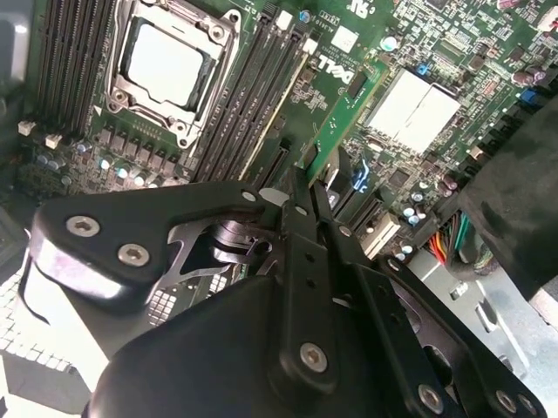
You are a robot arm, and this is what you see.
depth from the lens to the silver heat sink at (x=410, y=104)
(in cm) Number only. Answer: 22.2
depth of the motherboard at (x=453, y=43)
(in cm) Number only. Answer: 21.0
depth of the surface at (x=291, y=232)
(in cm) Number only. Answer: 10.7
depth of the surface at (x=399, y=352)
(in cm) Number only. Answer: 7.5
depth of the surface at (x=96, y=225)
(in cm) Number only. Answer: 7.7
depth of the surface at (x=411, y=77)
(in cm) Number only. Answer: 21.6
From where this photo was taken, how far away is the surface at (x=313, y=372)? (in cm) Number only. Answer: 6.2
